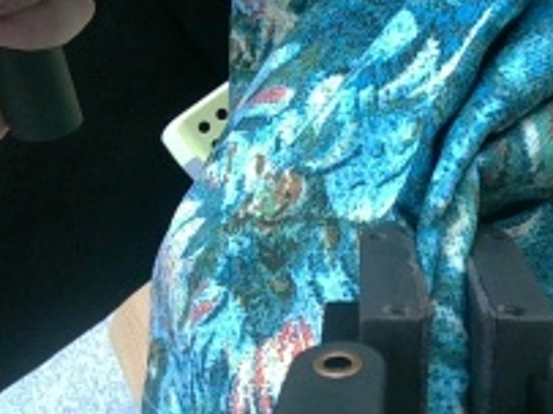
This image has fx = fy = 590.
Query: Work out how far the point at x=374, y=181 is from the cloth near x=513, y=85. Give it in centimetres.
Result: 2.9
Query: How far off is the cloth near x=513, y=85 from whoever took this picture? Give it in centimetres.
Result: 9.3
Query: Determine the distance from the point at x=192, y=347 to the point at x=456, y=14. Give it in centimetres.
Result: 8.9
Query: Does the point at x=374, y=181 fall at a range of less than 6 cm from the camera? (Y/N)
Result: N
